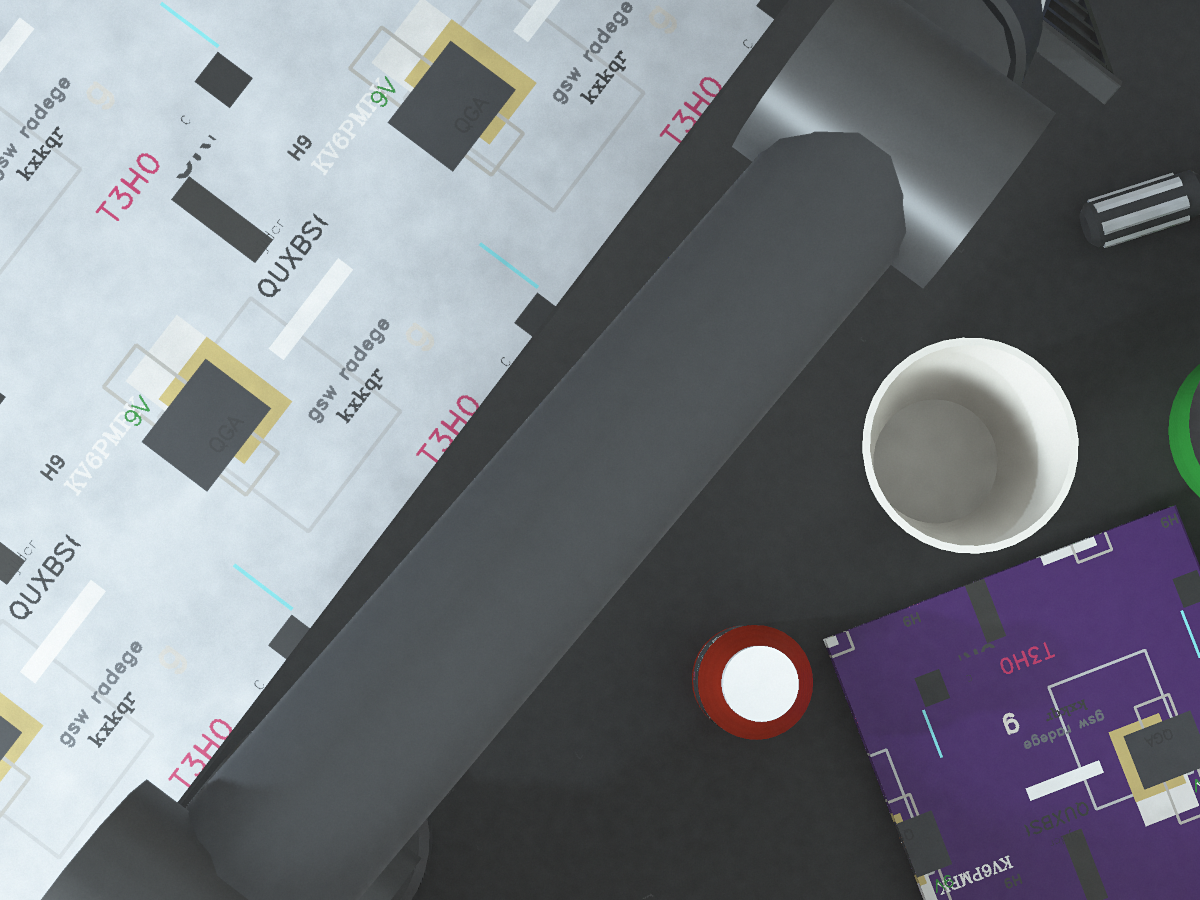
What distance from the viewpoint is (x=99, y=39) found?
184.5 centimetres

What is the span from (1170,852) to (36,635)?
906 millimetres

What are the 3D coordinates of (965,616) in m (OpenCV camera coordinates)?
(0.157, 0.071, 1.166)

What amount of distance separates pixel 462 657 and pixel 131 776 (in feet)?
3.56

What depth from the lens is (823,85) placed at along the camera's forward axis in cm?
84.3

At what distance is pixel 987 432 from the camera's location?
3.868 ft

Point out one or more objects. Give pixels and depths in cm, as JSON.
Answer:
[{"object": "bottle", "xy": [752, 681], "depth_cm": 107.9}]

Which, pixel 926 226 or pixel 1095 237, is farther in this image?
pixel 1095 237

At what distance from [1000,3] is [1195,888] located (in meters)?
0.43

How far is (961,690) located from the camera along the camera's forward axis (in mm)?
1164

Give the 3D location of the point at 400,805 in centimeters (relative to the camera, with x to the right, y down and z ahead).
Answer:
(-5.6, 10.1, 76.9)

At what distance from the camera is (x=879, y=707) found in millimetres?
1163

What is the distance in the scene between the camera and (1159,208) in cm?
116.8

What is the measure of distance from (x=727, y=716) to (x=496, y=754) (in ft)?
0.41

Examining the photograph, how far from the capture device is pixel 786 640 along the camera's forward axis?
1.10 metres

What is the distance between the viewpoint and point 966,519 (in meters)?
1.17

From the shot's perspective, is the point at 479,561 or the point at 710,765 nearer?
the point at 479,561

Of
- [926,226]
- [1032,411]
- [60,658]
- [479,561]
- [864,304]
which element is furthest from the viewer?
[60,658]
